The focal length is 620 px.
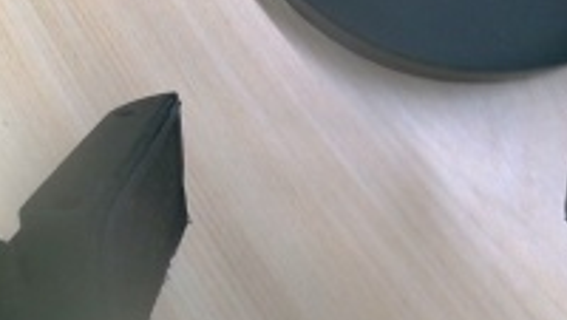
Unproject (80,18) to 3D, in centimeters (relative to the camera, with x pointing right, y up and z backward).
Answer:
(-6.2, 4.4, -19.0)

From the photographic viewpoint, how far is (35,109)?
7.48 inches

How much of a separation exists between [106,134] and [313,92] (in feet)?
0.332

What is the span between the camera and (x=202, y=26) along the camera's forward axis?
0.609 feet

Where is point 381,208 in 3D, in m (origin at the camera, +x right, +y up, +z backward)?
(0.029, -0.014, -0.180)

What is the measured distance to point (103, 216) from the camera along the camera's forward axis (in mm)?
71

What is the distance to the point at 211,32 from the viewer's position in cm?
18.5

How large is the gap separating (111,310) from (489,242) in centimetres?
13.0

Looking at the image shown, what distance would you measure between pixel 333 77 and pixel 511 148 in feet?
0.184

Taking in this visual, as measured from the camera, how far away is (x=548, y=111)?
17.5cm

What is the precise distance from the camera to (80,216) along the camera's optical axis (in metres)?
0.070

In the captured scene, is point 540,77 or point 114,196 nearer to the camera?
point 114,196

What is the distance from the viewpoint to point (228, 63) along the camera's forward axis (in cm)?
18.5

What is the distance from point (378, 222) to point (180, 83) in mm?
72

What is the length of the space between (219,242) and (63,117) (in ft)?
0.197

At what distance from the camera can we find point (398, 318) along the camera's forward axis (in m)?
0.180

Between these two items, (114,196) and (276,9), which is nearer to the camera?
(114,196)

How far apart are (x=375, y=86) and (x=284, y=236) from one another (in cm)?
5.1

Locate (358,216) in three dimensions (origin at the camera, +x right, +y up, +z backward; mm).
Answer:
(22, -16, -181)

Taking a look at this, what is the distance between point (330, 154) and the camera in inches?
7.14
